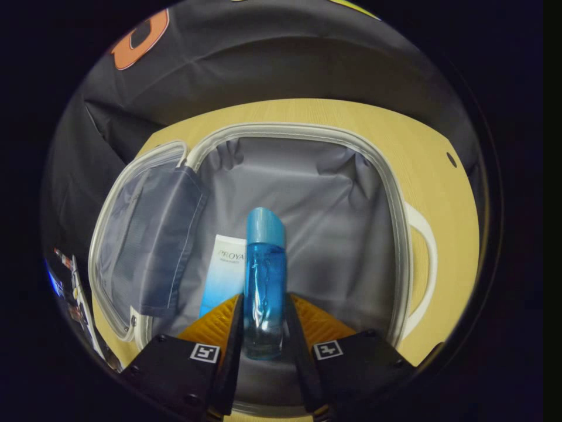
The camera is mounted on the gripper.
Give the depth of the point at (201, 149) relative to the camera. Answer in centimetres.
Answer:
Roughly 23.2 cm
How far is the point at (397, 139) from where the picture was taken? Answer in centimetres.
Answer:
Roughly 33.5 cm
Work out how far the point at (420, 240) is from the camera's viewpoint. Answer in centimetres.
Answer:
Roughly 22.5 cm
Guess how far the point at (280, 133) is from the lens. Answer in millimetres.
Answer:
Roughly 225 mm
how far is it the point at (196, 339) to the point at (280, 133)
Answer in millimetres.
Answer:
Roughly 244 mm
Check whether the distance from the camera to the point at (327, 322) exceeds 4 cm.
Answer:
Yes
